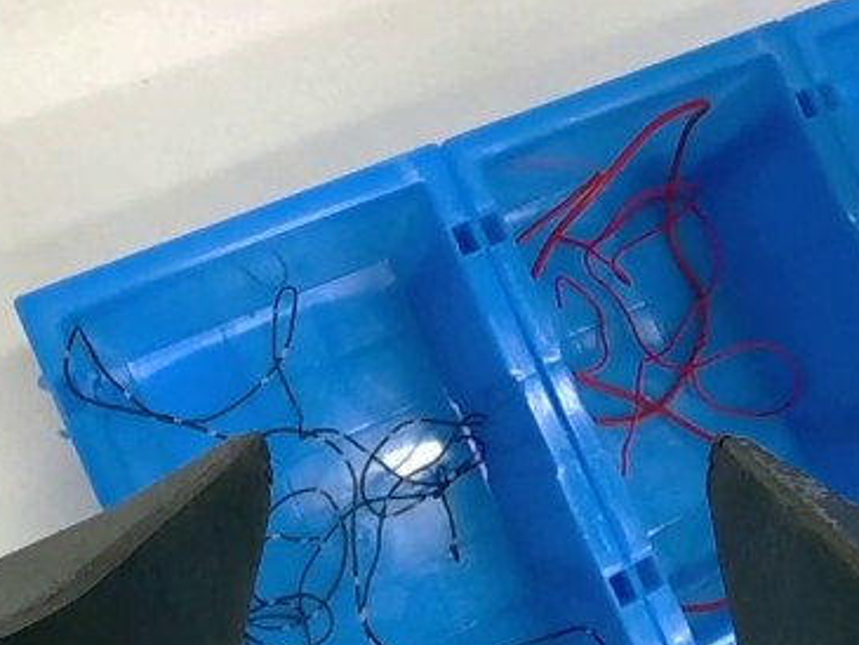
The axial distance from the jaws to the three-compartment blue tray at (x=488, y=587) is 0.099 m.
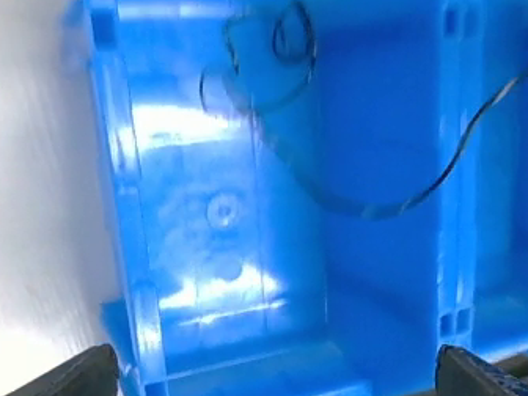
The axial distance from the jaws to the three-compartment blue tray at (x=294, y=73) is 0.227 m.
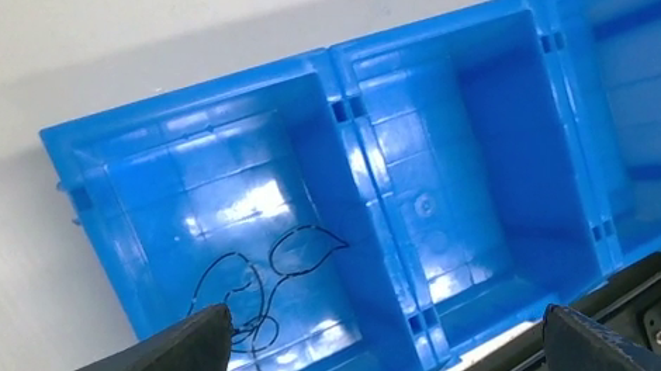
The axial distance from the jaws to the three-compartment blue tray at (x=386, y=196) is 0.152 m.
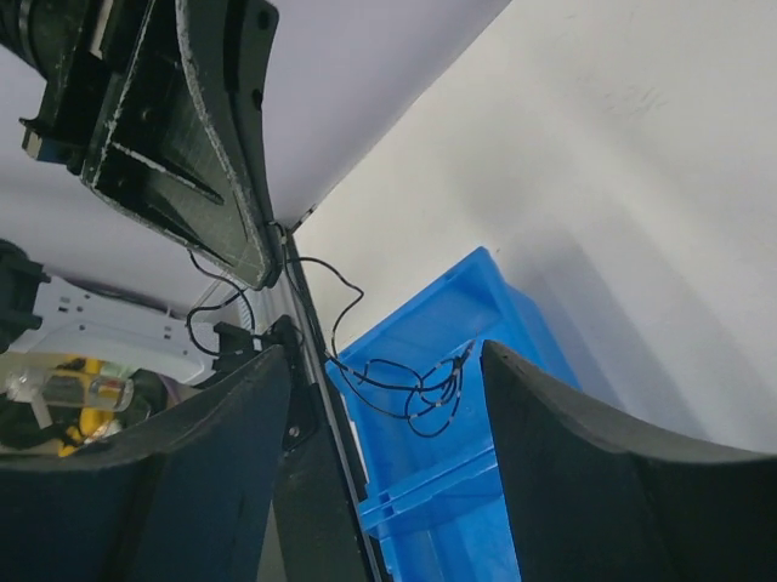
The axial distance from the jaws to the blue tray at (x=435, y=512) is 0.034 m.
